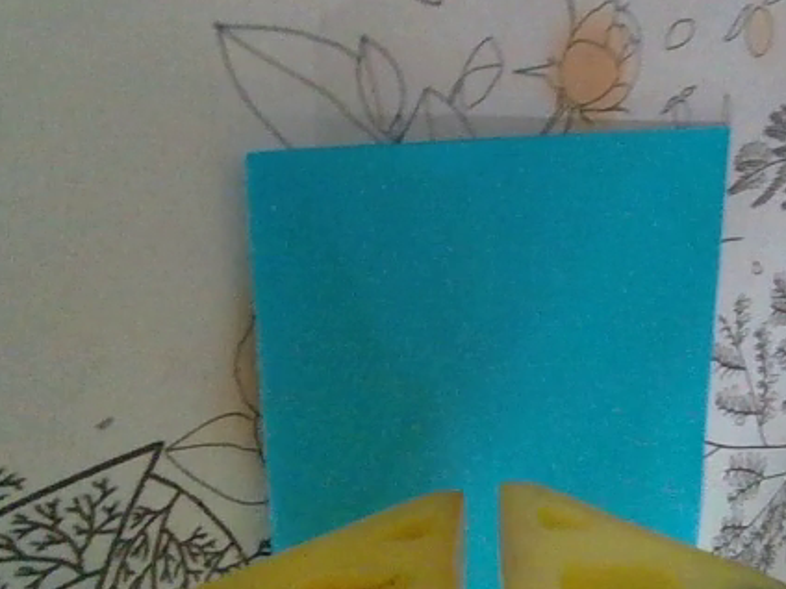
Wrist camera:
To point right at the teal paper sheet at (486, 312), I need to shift 0.1 centimetres to the right and 1.9 centimetres up.
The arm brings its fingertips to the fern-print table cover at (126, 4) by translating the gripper 3.5 centimetres to the left, 6.3 centimetres up and 0.4 centimetres forward.
